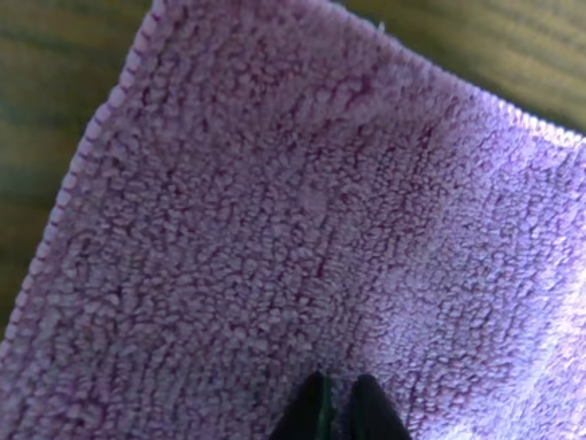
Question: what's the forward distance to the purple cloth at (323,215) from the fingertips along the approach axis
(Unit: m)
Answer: 0.011 metres

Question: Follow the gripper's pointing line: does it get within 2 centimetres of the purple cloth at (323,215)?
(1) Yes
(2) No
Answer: (2) No

